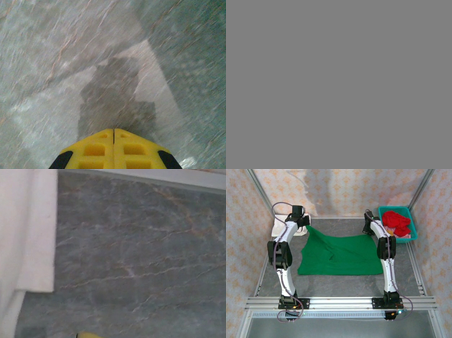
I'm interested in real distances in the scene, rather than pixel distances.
Prompt: How long would a straight line from pixel (x=82, y=209) to pixel (x=120, y=308) be? Use a full sentence.
Response: As the crow flies, pixel (x=82, y=209) to pixel (x=120, y=308) is 102 mm.

Prompt: Camera-to-pixel (x=120, y=308) range? Use a full sentence.
Response: Seen from the camera, pixel (x=120, y=308) lies at a depth of 261 mm.

Prompt: What is the distance between the camera and pixel (x=82, y=209)? Use a full sentence.
Response: The range from the camera to pixel (x=82, y=209) is 280 mm.

Prompt: If I'm looking through this camera, how far away is pixel (x=95, y=273)? Use a full sentence.
Response: The range from the camera to pixel (x=95, y=273) is 264 mm.

Prompt: Report the depth value at pixel (x=148, y=180). Use a full sentence.
Response: In this image, the depth of pixel (x=148, y=180) is roughly 313 mm.

